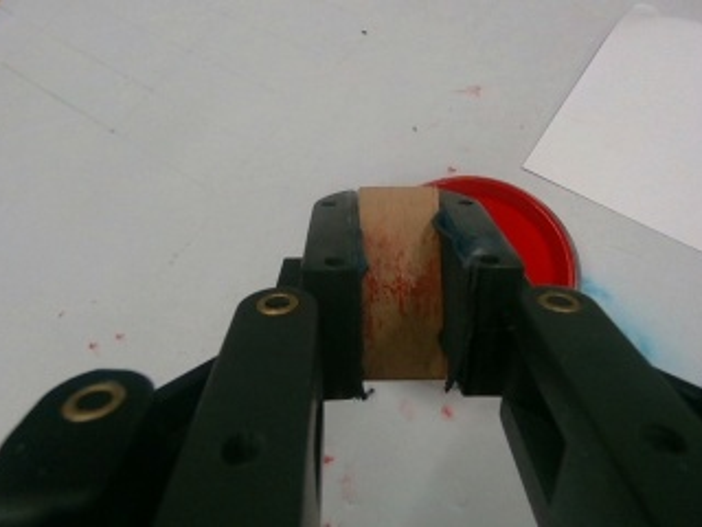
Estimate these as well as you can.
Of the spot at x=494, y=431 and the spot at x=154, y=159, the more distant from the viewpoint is the spot at x=154, y=159.
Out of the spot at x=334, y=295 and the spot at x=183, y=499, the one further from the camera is the spot at x=334, y=295.
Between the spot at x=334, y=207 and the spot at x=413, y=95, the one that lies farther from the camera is the spot at x=413, y=95.
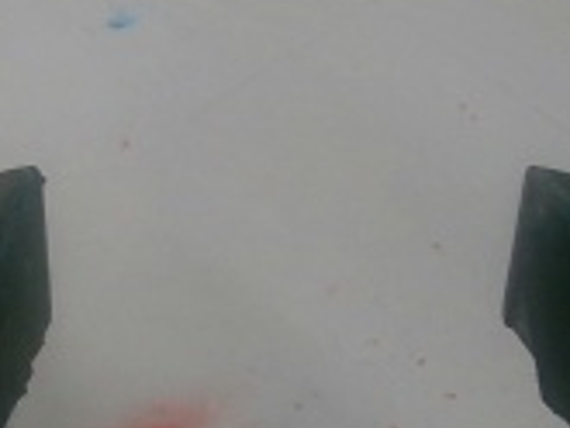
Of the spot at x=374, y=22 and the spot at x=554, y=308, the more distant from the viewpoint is the spot at x=374, y=22.
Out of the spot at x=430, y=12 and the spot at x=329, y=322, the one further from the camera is the spot at x=430, y=12.
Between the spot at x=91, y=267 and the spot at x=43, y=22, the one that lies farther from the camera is the spot at x=43, y=22.
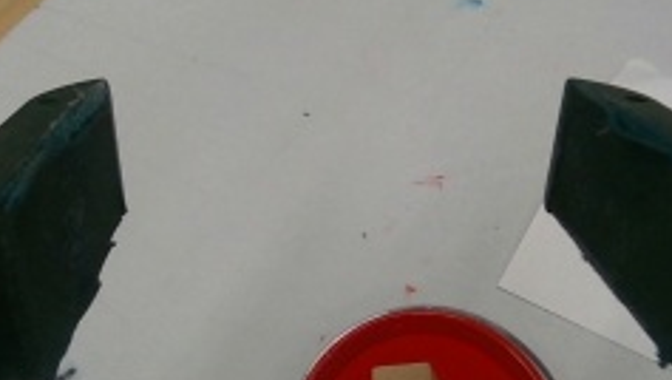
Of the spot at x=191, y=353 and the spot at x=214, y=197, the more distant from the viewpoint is the spot at x=214, y=197.
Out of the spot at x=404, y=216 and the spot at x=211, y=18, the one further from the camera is the spot at x=211, y=18.
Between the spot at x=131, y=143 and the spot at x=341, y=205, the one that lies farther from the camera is the spot at x=131, y=143.
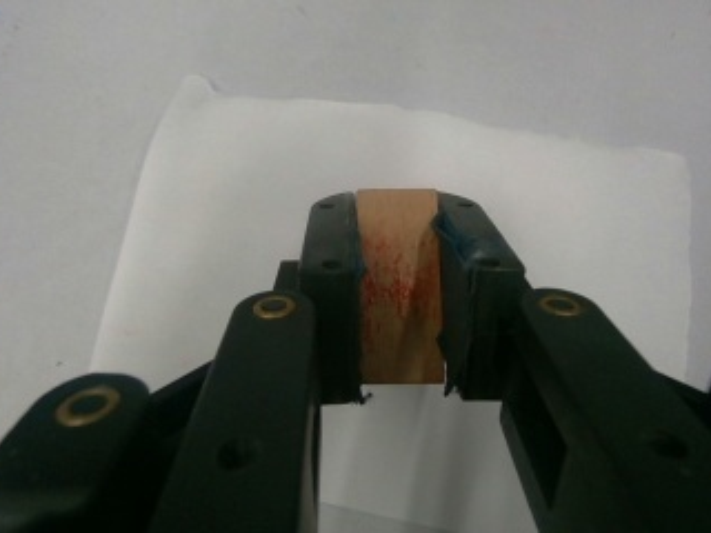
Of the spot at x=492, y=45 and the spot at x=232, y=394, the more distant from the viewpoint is the spot at x=492, y=45.
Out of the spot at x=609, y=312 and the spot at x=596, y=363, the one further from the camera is the spot at x=609, y=312.
